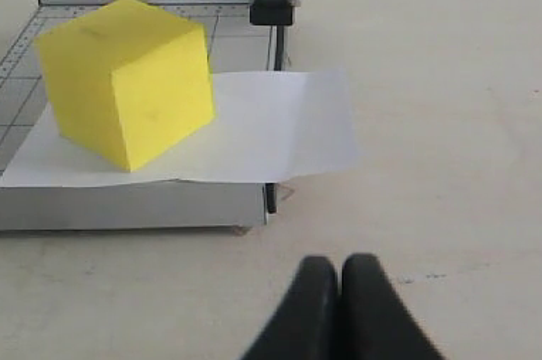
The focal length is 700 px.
<question>Is the gripper to the left of the paper at pixel x=281, y=126 in the image?
(1) No
(2) Yes</question>
<answer>(1) No</answer>
<question>Work out how far left or right the yellow cube is from the claw.
(1) 10 centimetres right
(2) 10 centimetres left</question>
<answer>(2) 10 centimetres left</answer>
